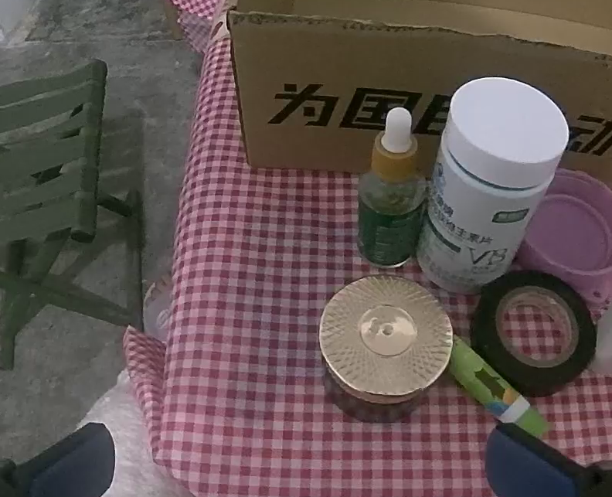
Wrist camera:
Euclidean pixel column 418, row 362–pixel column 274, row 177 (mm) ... 159
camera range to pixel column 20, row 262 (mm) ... 862
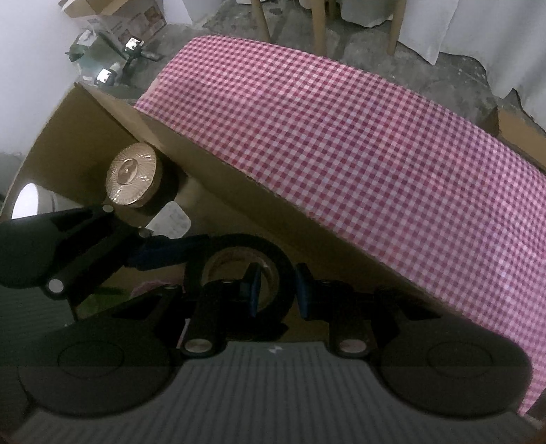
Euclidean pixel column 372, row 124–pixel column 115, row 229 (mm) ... 246
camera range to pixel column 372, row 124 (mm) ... 238
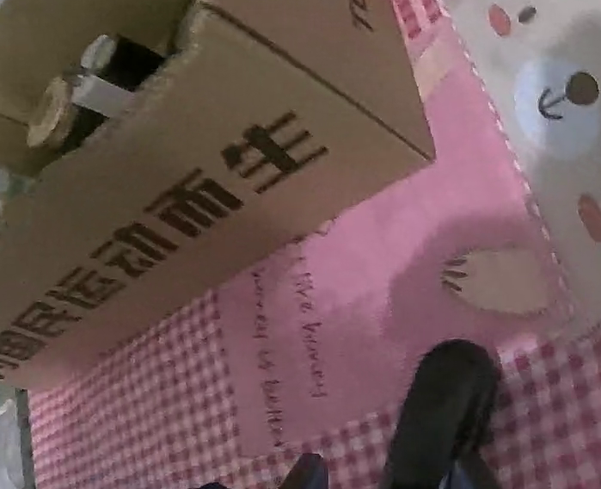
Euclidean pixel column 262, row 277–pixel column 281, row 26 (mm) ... 132
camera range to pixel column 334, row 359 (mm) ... 252
